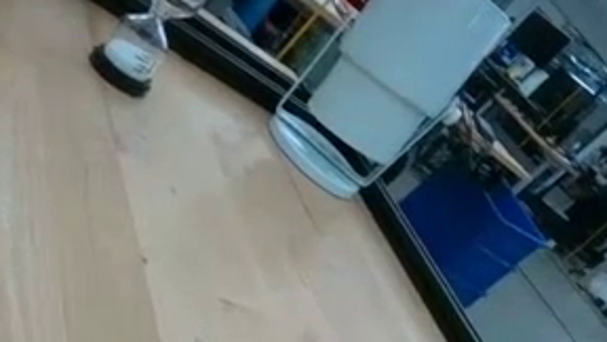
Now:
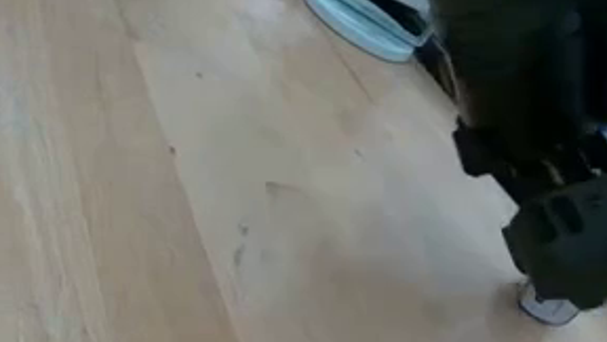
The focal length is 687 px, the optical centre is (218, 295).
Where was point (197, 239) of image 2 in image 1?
out of view
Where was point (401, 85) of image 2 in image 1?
[344, 219]
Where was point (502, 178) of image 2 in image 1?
moved
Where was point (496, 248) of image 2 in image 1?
out of view
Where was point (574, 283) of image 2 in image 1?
moved
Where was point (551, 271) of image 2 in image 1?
moved
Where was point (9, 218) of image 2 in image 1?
out of view
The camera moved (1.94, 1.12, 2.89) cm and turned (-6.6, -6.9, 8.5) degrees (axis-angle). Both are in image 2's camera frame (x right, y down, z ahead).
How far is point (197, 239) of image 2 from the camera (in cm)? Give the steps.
In image 1: out of view, so can't triangulate
Depth by eye ≈ 26.8 cm
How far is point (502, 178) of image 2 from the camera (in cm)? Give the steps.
In image 1: it moved, so can't triangulate
Depth by eye ≈ 29.3 cm
